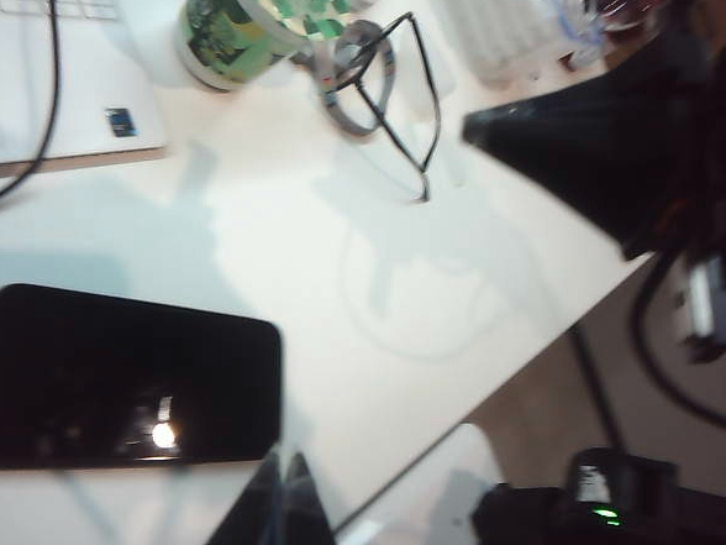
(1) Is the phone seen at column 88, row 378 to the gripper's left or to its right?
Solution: From what I can see, left.
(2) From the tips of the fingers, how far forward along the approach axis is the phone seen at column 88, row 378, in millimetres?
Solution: About 139 mm.
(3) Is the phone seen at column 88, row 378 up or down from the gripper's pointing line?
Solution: You'd move down.
